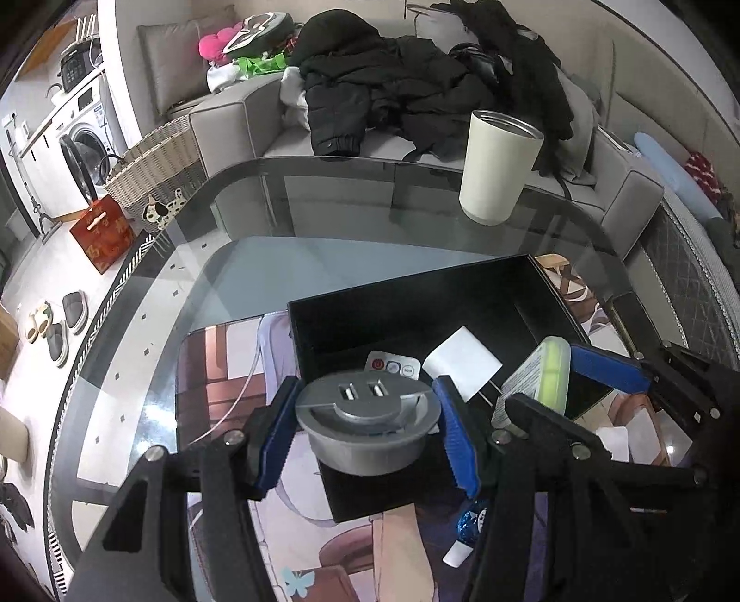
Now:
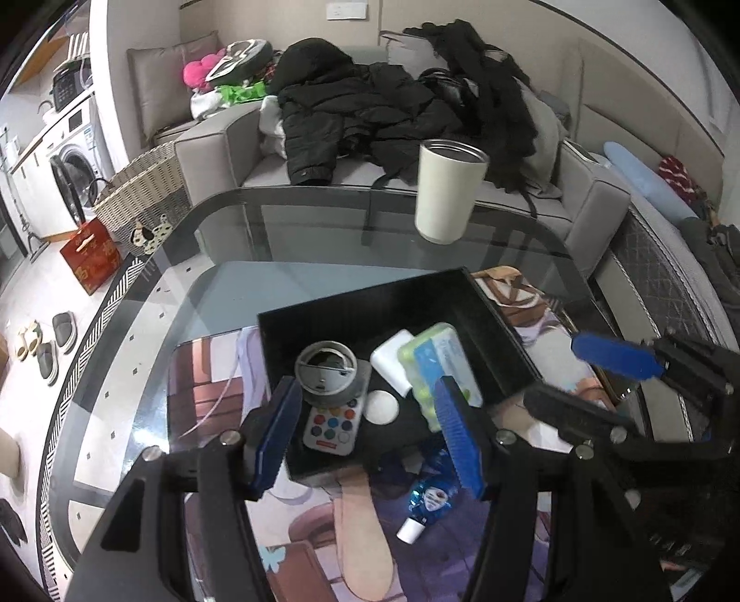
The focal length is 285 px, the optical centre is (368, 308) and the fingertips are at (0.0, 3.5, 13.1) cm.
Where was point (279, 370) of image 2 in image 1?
[311, 369]
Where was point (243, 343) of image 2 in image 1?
[266, 332]
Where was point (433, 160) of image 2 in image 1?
[484, 131]
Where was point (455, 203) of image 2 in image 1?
[506, 180]
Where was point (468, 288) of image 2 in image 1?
[534, 278]
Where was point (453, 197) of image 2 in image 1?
[504, 174]
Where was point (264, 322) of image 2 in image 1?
[295, 312]
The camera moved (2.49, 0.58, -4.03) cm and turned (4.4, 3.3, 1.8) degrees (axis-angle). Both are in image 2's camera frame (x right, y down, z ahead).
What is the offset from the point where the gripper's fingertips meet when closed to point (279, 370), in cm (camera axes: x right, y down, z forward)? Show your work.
In image 1: (311, 369)
Lens distortion: small
With the camera's turn undone = (311, 369) rotated by (-4.4, -3.3, -1.8) degrees = (295, 395)
Parallax in y = 395 - 370 = 25 px
Pixels from centre = 395 - 308 = 87 px
Depth = (focal length * move down - pixels from centre * move ahead) / parallax = (285 * 0.58 - 87 * (-4.03)) / 25 = (165.3 - (-350.61)) / 25 = 515.91 / 25 = 20.6 cm
Right of the camera ~ -6.7 cm
Down from the camera ~ 4.8 cm
Offset = (right, down, depth) - fingertips = (-6.7, 4.8, 20.6) - (0.0, 3.5, 13.1) = (-6.7, 1.3, 7.5) cm
If I closed now, would that point be between the fingertips? no
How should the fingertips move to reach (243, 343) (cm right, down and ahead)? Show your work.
In image 1: (266, 332)
Lens distortion: too large to triangulate
Depth by eye ~ 25.9 cm
Right of the camera ~ -12.2 cm
Down from the camera ~ 3.5 cm
Offset = (right, down, depth) - fingertips = (-12.2, 3.5, 25.9) - (0.0, 3.5, 13.1) = (-12.2, 0.0, 12.8) cm
If I closed now, would that point be between the fingertips? no
